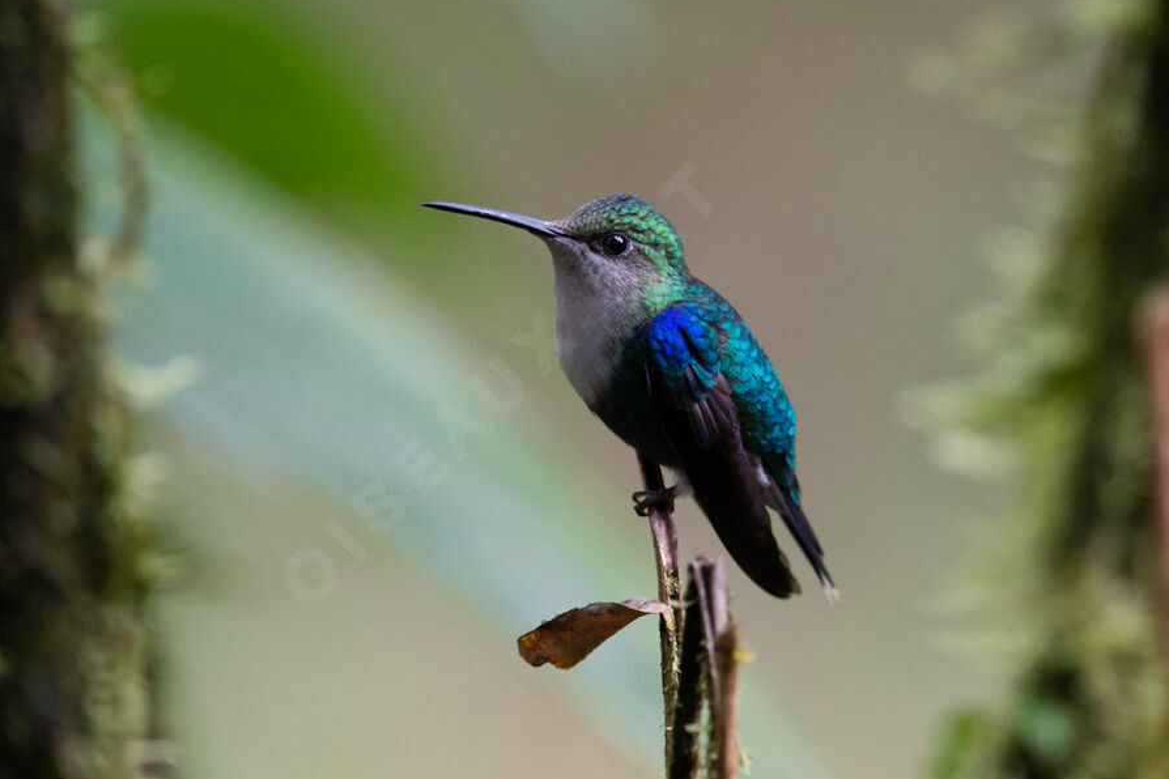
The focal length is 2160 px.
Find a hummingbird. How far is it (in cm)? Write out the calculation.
Pixel: (672, 375)
Endpoints: (568, 218), (829, 592)
Size in pixels = sqrt((829 - 568)**2 + (592 - 218)**2) = 456 px
Real size ~ 6.3 cm
Distance from the camera = focal length * real size / size in pixels = 2160 * 6.3 / 456 = 29.8 cm
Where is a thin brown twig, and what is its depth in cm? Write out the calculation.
Pixel: (666, 591)
Endpoints: (653, 462), (668, 760)
Size in pixels = sqrt((668 - 653)**2 + (760 - 462)**2) = 298 px
Real size ~ 3.8 cm
Distance from the camera = focal length * real size / size in pixels = 2160 * 3.8 / 298 = 27.5 cm
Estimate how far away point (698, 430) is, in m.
0.298
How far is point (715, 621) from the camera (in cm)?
26.6
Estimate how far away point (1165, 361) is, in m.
0.391
